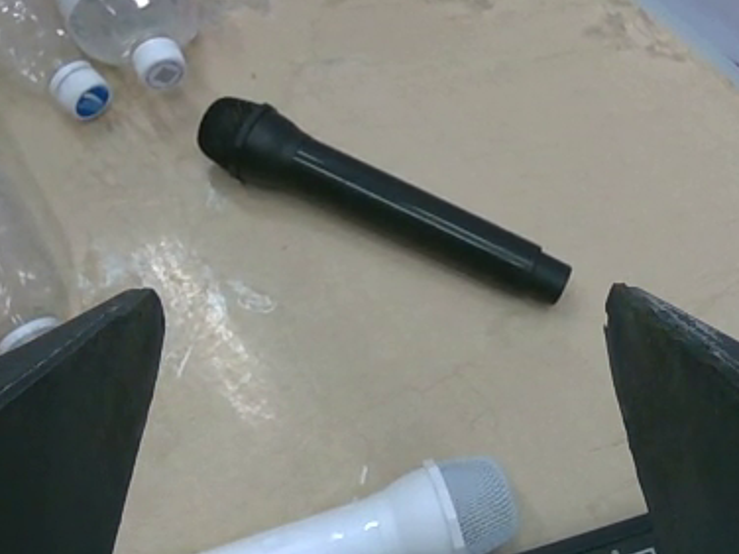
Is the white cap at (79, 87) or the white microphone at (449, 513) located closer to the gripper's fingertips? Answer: The white microphone.
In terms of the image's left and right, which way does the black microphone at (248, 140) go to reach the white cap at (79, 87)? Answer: Left.
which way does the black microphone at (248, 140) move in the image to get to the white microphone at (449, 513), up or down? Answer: Down.
